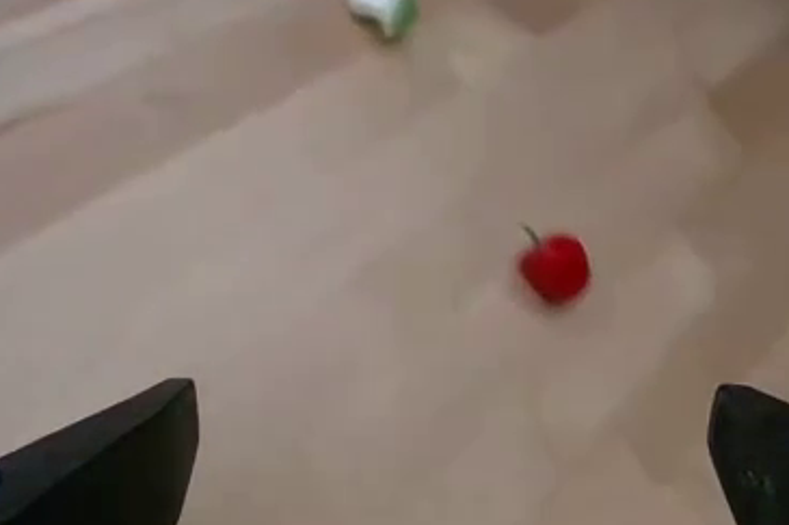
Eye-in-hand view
I'm curious how wide the small red tomato at <556, 266> is. Give it in millimetres.
Answer:
36 mm
What's the distance from my viewpoint to the small red tomato at <556, 266>? Give it in millimetres.
Answer:
354 mm
